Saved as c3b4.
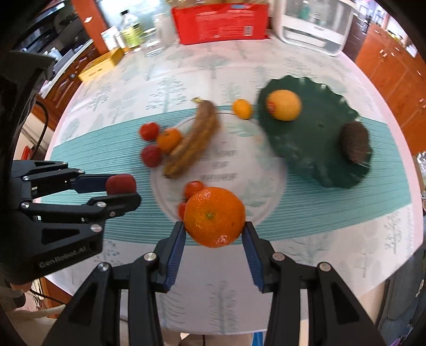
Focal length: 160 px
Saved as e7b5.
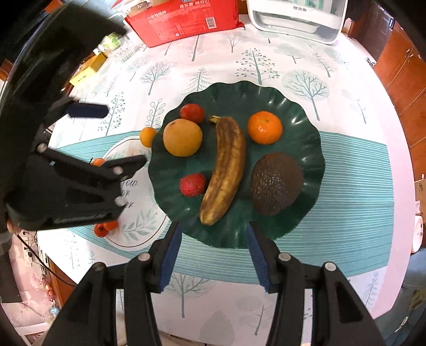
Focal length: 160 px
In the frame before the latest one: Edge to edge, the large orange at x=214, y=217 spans 4 cm.
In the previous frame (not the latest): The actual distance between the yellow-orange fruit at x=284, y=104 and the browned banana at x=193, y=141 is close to 15 cm.
